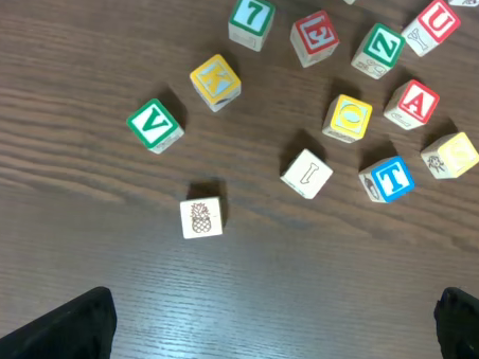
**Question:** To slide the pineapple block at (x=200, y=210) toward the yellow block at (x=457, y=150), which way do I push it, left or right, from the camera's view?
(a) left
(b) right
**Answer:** b

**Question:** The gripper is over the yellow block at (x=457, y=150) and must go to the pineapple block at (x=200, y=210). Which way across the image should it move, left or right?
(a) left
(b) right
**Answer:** a

